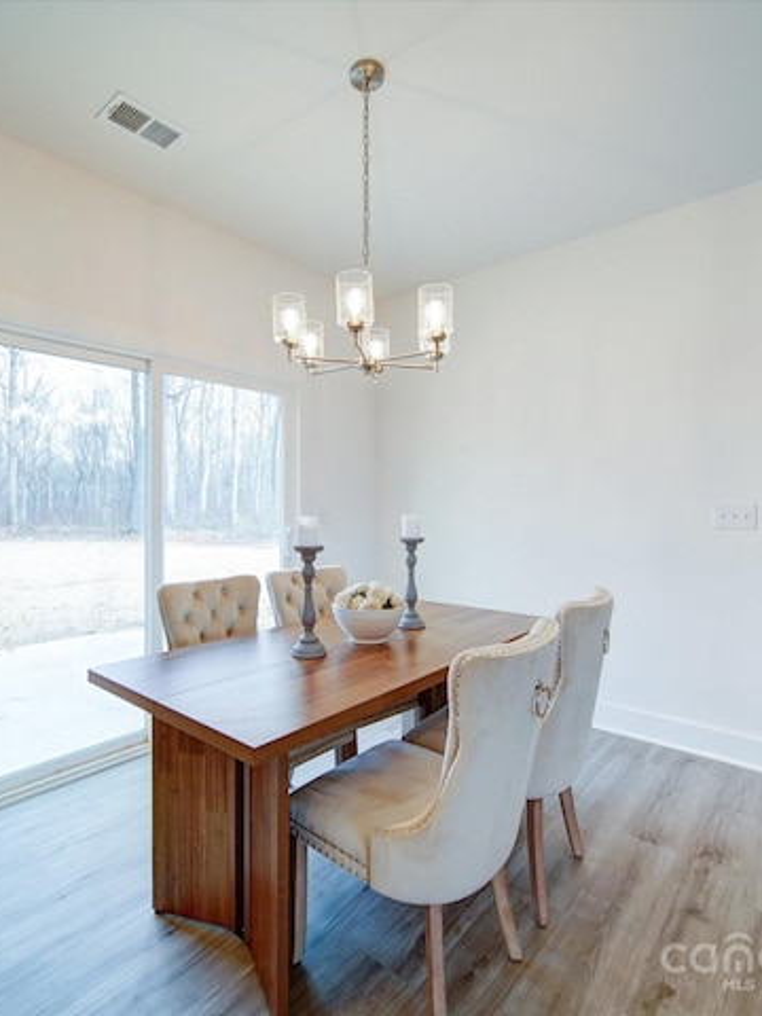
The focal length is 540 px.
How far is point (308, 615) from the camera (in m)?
1.86
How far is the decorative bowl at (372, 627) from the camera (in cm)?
194.2
